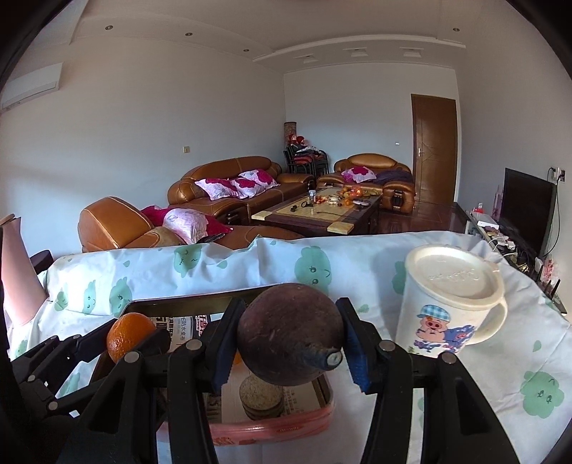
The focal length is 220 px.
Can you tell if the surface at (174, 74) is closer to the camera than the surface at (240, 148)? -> Yep.
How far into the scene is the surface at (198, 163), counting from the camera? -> Approximately 2.68 meters.
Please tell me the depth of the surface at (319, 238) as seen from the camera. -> Approximately 0.29 meters.
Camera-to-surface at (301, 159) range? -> Approximately 3.79 meters.
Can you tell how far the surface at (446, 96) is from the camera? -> Approximately 2.48 meters.
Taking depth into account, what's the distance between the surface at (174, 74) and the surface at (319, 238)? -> Approximately 3.17 meters.
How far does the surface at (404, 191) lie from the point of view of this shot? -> Approximately 2.75 meters.
